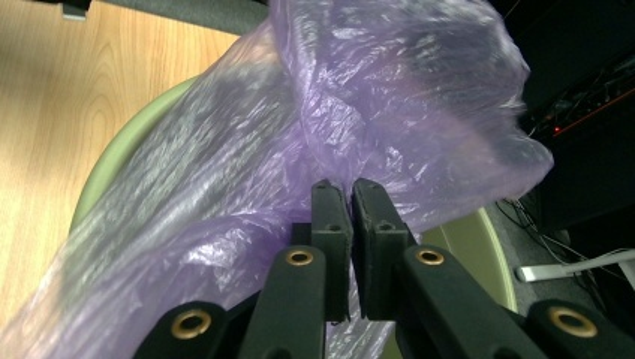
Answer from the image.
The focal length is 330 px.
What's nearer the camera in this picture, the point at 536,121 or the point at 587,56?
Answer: the point at 587,56
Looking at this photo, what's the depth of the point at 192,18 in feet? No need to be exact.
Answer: 4 ft
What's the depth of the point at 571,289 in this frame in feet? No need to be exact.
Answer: 5 ft
